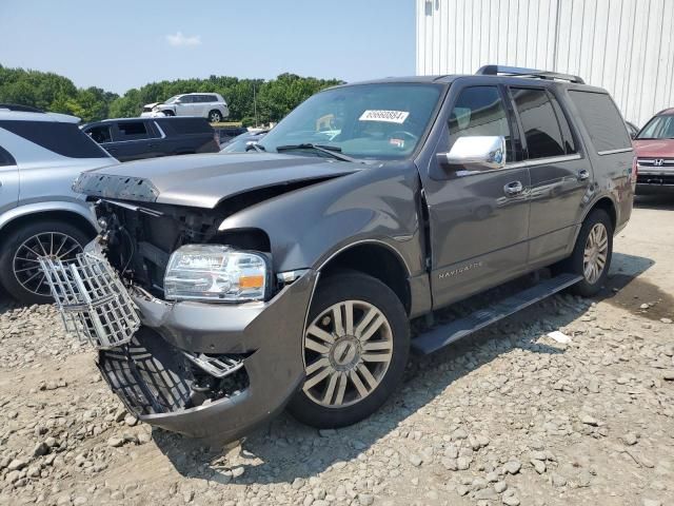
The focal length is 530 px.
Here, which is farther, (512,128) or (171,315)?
(512,128)

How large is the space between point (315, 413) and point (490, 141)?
173 centimetres

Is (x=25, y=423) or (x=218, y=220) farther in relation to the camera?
(x=25, y=423)

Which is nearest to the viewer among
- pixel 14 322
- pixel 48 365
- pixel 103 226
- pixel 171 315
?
pixel 171 315

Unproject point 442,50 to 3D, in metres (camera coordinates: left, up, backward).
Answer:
(-4.29, 8.22, -21.41)

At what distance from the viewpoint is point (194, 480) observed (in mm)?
2510

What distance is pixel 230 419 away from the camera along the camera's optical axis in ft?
7.54

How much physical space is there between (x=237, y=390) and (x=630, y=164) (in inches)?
180

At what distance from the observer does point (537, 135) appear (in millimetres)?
4027

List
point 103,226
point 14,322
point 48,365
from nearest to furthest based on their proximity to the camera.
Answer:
point 103,226 < point 48,365 < point 14,322

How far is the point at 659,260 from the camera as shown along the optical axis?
20.6 ft

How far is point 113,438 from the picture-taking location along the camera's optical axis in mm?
2842

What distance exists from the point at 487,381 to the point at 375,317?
1054 mm

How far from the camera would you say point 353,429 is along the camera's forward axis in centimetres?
284

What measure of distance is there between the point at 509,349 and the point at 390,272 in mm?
1337

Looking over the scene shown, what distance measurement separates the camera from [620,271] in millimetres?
5887

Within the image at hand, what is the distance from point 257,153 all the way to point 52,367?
6.95 feet

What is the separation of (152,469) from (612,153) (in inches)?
180

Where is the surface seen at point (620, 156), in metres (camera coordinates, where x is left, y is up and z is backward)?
(-2.68, 0.91, -4.98)

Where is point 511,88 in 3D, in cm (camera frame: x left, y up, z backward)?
(-129, 122, -391)

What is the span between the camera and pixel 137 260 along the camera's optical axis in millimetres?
2805

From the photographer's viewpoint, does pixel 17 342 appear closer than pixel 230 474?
No

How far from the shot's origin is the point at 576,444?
8.97 feet
